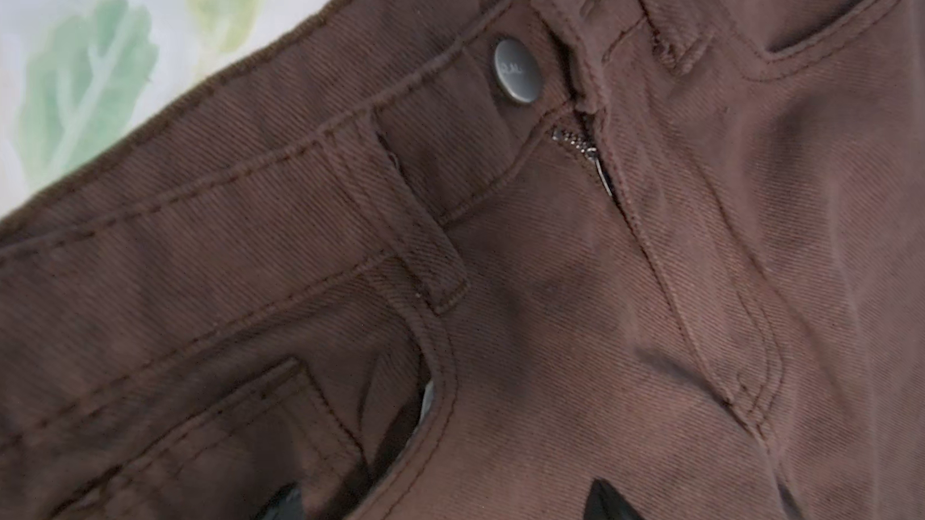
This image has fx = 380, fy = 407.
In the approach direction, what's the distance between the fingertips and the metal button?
62 mm

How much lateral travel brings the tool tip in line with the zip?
right by 45 mm

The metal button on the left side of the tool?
no

